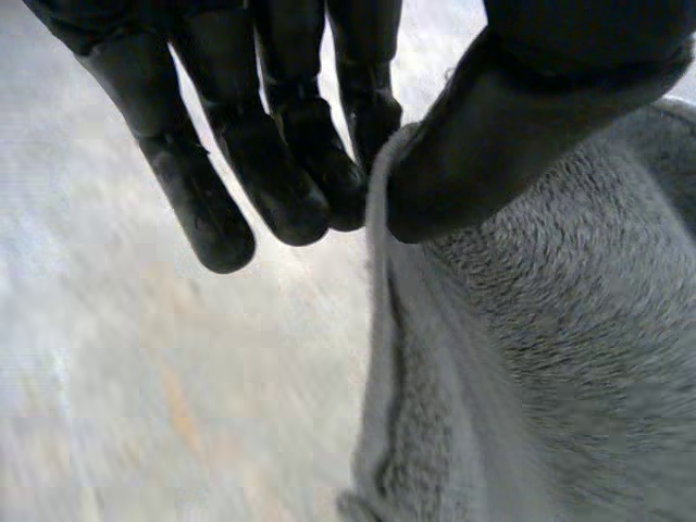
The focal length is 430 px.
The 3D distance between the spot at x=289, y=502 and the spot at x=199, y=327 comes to 23.2 cm.
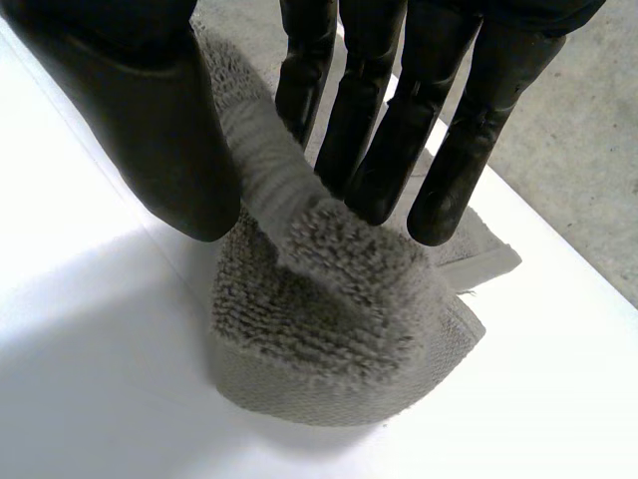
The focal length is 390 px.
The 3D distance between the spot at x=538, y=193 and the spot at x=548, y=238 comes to 8.0 cm.
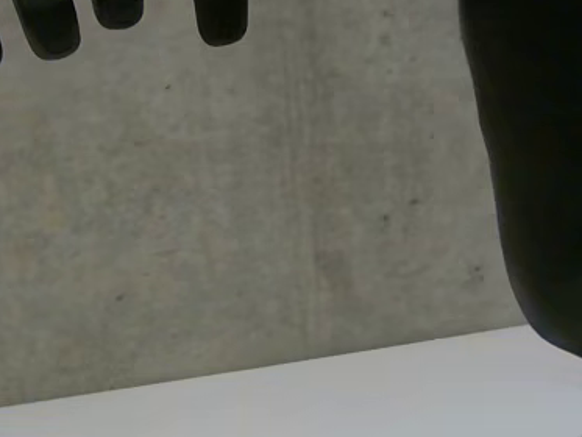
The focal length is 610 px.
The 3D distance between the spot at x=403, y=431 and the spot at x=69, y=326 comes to 35.0 cm.
